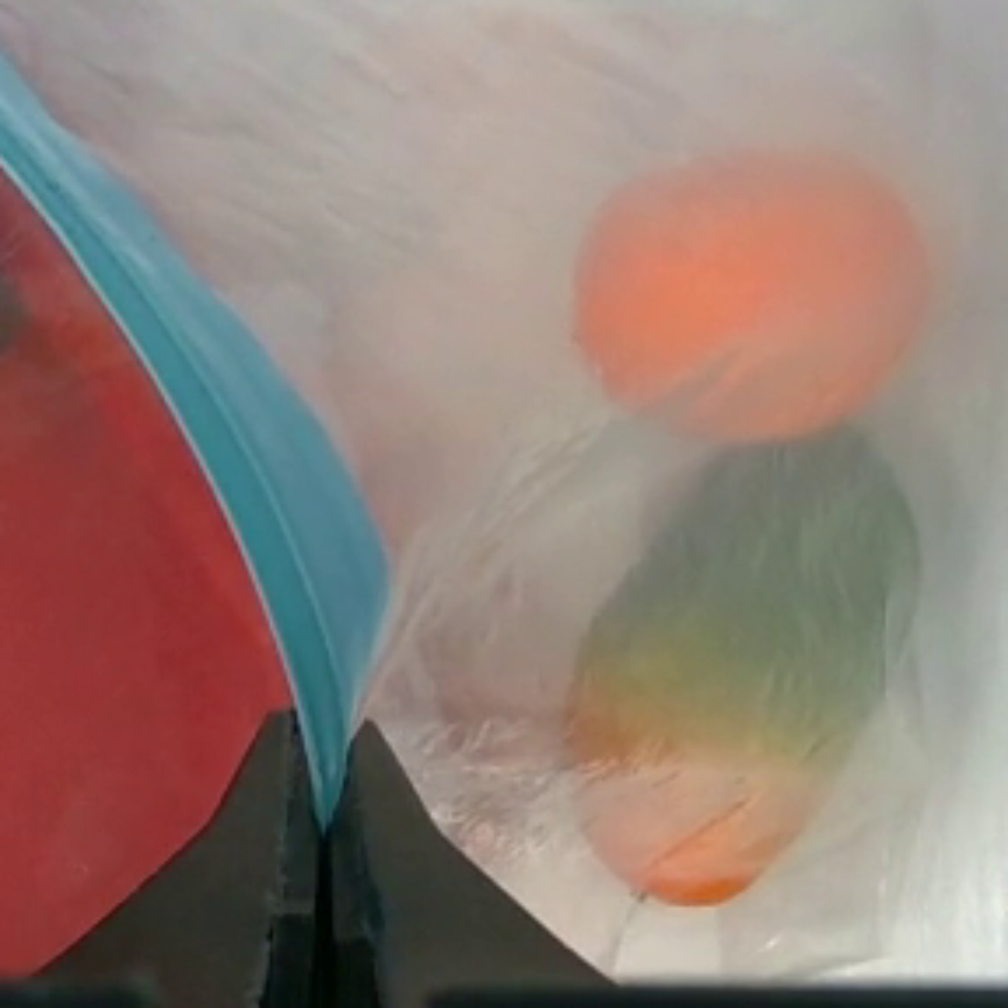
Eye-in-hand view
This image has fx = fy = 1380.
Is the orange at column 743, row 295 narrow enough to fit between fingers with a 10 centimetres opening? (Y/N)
Y
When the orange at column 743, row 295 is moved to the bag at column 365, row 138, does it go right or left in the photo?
left
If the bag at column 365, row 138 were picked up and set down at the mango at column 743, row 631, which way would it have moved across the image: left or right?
right
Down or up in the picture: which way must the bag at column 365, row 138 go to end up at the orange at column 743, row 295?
down
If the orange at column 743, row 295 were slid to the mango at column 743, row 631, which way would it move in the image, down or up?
down
